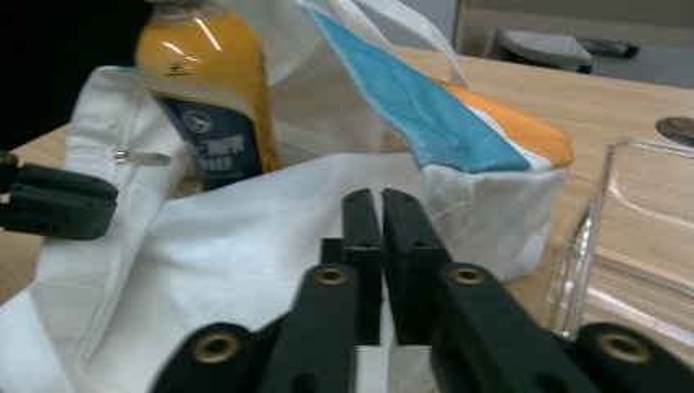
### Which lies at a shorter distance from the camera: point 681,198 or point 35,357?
Point 35,357.

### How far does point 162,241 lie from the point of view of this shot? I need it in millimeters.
200 millimetres.

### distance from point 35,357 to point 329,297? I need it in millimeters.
134 millimetres.

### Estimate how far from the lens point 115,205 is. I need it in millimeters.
178 millimetres.

